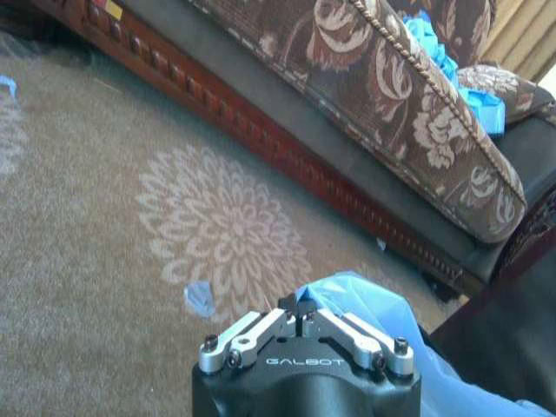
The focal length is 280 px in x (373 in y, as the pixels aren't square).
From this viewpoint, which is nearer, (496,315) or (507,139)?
(496,315)

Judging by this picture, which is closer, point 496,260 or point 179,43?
point 179,43

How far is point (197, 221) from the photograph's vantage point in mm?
590

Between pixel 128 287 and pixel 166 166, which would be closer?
pixel 128 287

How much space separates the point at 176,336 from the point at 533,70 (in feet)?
11.149

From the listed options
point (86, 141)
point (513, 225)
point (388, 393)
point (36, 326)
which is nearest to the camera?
point (388, 393)

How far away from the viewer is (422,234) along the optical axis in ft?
3.383

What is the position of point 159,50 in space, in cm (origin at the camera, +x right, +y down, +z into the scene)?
(-25.8, -25.4, 58.6)

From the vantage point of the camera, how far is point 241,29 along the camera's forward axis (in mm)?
529

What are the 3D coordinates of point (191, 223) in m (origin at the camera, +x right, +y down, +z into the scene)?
(-0.187, 0.016, 0.577)

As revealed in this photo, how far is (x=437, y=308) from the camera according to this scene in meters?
1.205

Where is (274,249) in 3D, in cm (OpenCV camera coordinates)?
(-2.0, 6.9, 70.5)

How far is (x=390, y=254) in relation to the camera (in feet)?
3.918

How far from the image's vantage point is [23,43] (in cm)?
55.4

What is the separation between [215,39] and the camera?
598mm

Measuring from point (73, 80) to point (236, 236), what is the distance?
16.55 inches

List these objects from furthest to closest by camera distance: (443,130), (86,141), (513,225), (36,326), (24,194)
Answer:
1. (513,225)
2. (443,130)
3. (86,141)
4. (24,194)
5. (36,326)

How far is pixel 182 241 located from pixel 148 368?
0.195 metres

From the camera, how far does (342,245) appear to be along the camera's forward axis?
95.5cm

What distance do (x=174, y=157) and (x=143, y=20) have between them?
0.216 meters

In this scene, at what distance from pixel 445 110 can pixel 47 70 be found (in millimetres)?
892

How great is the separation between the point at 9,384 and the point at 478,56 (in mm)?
1849

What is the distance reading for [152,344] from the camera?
0.400 metres
